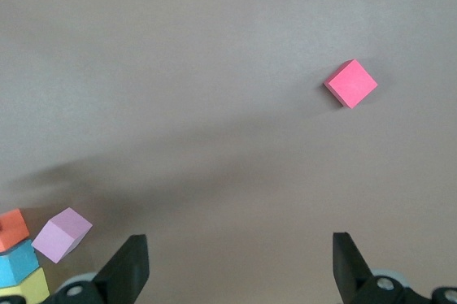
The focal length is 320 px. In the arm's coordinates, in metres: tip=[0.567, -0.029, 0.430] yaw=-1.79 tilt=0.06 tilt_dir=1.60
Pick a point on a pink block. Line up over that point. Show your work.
Pink block: at (350, 83)
Spot straight below the gripper: (266, 125)
Error right in the picture ≈ 0.142 m
Error up in the picture ≈ 0.077 m
Picture right, in the arm's axes = (cos(yaw), sin(yaw)) = (cos(-1.79), sin(-1.79)) = (-0.217, -0.976)
Picture up, in the arm's axes = (-sin(yaw), cos(yaw)) = (0.976, -0.217)
Move = error right · picture right + error up · picture up = 0.142 · (-0.217, -0.976) + 0.077 · (0.976, -0.217) = (0.044, -0.155) m
Goal = tip + move = (0.567, -0.029) + (0.044, -0.155) = (0.611, -0.184) m
Length of the move = √(0.044² + (-0.155)²) = 0.161 m
Lined up before the move (within 0.02 m)? 0.161 ≥ 0.02, so no
